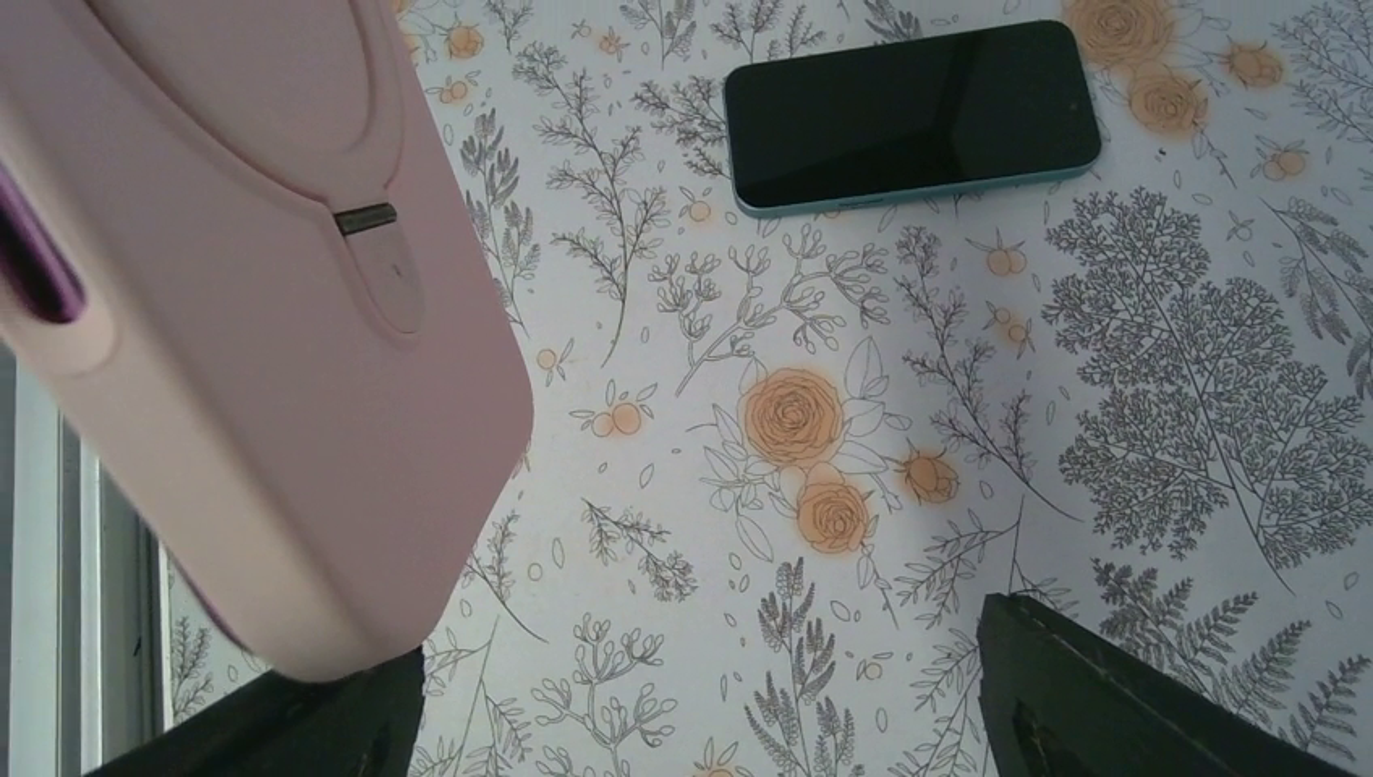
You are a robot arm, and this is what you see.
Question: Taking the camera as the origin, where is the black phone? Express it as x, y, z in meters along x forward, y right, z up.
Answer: (0.284, 0.106, 0.115)

